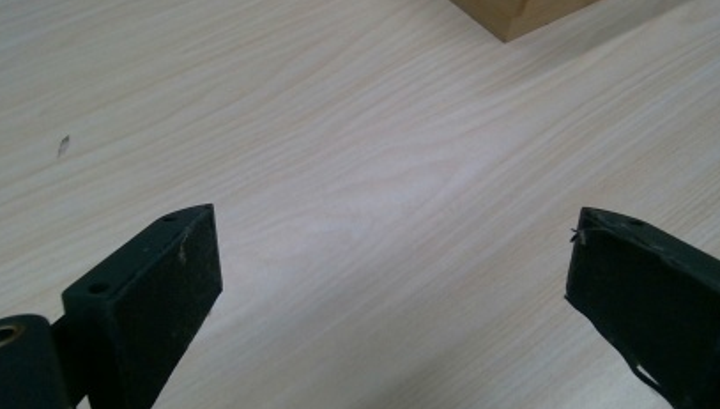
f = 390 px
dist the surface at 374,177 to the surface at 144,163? 134 mm
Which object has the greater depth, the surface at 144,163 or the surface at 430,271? the surface at 144,163
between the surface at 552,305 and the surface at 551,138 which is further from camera the surface at 551,138
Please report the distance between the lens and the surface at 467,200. 196 mm
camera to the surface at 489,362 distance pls 157 mm
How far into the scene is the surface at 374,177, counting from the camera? 207 mm
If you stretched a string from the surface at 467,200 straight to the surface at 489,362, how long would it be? 77 mm
